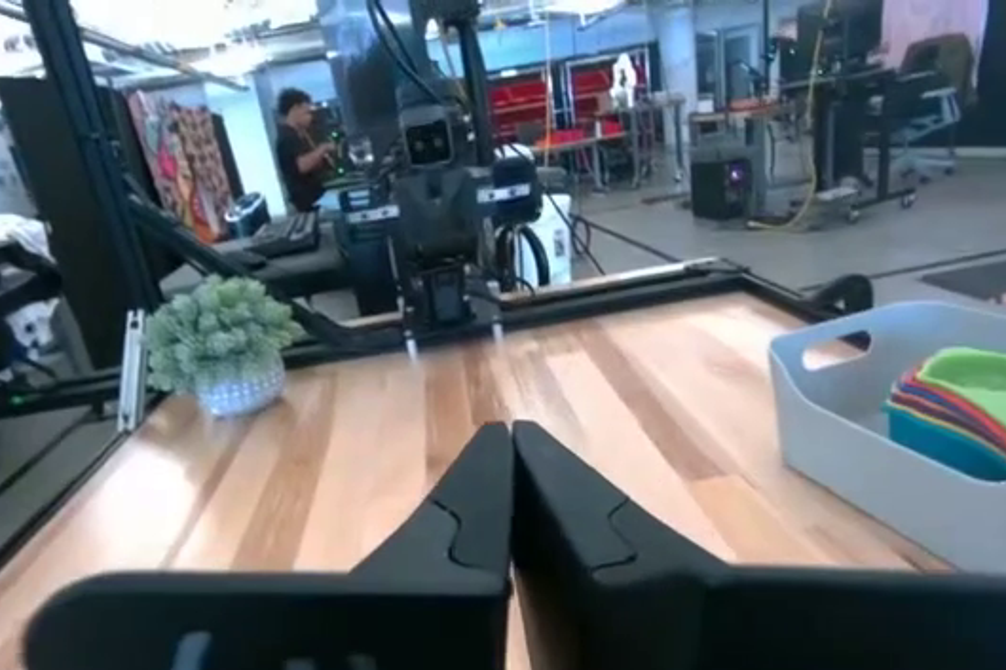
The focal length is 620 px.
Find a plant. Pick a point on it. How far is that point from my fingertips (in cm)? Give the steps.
Where the fingertips would meet: at (503, 451), depth: about 10.9 cm
Plant: at (221, 331), depth: about 60.5 cm
Ahead = object depth - fingertip depth = 60.5 - 10.9 = 49.6 cm
Right of the fingertips: about -23.0 cm
Down from the fingertips: about -3.4 cm
Total distance = sqrt(ahead^2 + right^2 + down^2) = sqrt(49.6^2 + (-23.0)^2 + (-3.4)^2) = 54.8 cm
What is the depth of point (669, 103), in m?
4.740
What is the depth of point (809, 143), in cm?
439.3
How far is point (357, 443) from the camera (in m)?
0.550
